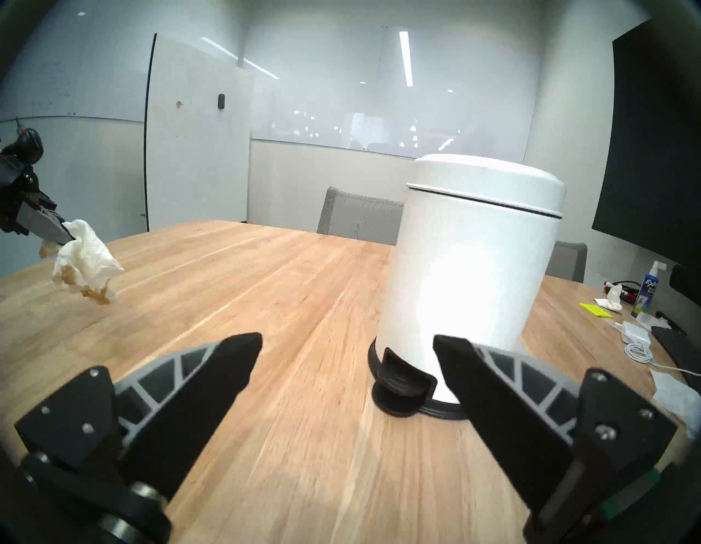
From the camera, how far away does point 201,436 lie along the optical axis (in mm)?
71

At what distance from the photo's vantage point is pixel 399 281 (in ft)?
0.972

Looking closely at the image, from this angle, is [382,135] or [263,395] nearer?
[263,395]

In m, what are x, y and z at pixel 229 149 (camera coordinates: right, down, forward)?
(-1.132, -1.125, 2.459)

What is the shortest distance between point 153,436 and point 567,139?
232.8 cm

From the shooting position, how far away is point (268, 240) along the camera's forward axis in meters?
0.857

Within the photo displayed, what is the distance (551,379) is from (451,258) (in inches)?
7.27

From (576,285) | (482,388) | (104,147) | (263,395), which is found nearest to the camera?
(482,388)

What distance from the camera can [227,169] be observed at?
2.517m

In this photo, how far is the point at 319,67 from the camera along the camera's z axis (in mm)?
2471

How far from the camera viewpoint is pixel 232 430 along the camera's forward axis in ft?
0.764

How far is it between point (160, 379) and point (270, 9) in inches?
146.82

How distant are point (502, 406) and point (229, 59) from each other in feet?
11.560

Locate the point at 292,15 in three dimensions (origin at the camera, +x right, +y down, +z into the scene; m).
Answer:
(-0.573, -2.623, 2.366)

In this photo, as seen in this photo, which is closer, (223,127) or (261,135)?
(223,127)

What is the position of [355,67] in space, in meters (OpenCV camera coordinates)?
(0.086, -1.924, 2.397)

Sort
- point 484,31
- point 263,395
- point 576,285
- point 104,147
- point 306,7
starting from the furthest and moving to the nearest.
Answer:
point 306,7 > point 484,31 > point 104,147 > point 576,285 > point 263,395

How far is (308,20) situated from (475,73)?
175.6 centimetres

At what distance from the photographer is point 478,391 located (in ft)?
0.257

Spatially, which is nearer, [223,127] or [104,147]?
[104,147]

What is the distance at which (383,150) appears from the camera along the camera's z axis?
256.6 cm

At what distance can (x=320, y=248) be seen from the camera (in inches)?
33.43

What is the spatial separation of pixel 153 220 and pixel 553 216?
2.328 metres
